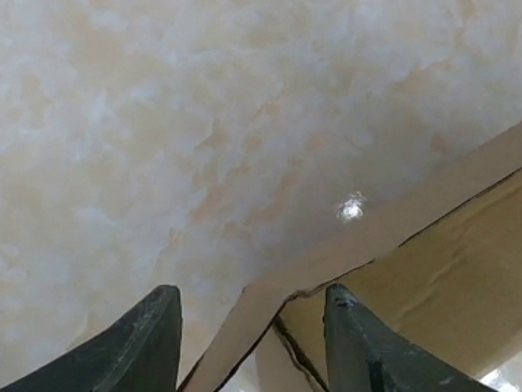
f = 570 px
Prompt: Does shifting the gripper leftward increase its distance from the cardboard located at (x=442, y=269)? Answer yes or no.
Response: yes

Prompt: Moving 5cm along the pointing direction, do the gripper's fingertips overshoot the cardboard located at (x=442, y=269)? Answer yes or no.
Response: yes

